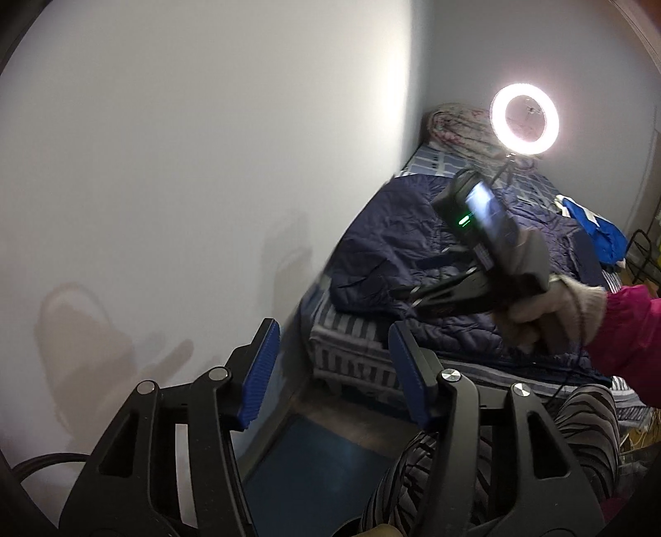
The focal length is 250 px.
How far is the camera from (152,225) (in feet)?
0.47

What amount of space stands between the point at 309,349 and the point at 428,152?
124.3 cm

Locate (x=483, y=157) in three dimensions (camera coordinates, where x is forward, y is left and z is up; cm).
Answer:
(115.0, -85.8, 60.4)

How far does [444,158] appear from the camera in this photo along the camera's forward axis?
1147 mm

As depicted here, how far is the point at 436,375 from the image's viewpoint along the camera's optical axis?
7.7 cm

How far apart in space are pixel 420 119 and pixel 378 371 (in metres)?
1.29

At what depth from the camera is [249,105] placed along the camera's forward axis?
18.6 cm

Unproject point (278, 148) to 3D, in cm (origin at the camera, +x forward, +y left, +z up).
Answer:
(25.0, 5.8, 12.5)

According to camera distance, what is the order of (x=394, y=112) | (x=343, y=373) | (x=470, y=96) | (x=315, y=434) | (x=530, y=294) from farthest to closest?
(x=470, y=96) → (x=394, y=112) → (x=315, y=434) → (x=343, y=373) → (x=530, y=294)

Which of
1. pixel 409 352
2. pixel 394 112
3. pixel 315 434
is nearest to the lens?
pixel 409 352

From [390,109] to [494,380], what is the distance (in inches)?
26.11

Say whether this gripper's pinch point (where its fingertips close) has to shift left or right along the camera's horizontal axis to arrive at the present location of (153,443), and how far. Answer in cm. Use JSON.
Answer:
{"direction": "left", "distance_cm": 4.8}

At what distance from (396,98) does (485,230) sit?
2.108ft

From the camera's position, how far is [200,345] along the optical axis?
0.23m

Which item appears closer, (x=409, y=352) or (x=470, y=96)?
(x=409, y=352)

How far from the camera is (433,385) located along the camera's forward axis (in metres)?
0.07

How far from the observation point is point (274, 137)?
0.23 m

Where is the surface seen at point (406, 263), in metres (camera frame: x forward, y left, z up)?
(0.460, -0.141, 0.001)

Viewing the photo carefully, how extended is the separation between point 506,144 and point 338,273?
2.556 feet

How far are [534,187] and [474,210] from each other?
140.0cm

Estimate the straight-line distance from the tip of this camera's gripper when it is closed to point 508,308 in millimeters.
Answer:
121

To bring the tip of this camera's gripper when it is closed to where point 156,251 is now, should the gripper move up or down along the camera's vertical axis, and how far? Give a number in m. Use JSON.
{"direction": "up", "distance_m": 0.044}

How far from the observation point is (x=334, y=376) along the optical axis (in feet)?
1.32

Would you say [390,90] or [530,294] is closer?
[530,294]

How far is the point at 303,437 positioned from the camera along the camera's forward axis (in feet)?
1.50

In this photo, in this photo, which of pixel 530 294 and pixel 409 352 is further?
pixel 530 294

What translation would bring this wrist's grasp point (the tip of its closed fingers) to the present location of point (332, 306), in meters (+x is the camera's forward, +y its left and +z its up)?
(0.263, -0.002, -0.032)
